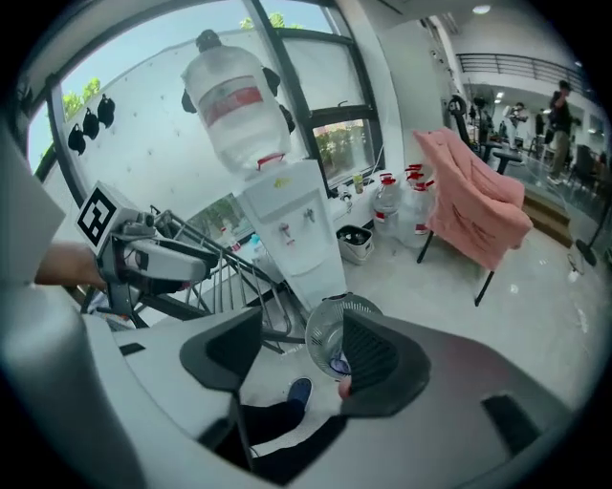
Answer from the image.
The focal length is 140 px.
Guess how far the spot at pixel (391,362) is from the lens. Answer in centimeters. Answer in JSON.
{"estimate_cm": 4.6}

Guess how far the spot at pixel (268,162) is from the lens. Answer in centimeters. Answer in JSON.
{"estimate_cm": 43.3}

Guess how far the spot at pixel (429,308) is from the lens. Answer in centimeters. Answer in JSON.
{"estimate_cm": 64.4}

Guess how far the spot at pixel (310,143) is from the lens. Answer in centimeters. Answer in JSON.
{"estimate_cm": 101.1}

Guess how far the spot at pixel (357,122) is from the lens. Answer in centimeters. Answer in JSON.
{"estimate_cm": 122.2}

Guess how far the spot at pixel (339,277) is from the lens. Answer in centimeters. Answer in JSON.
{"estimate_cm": 80.1}

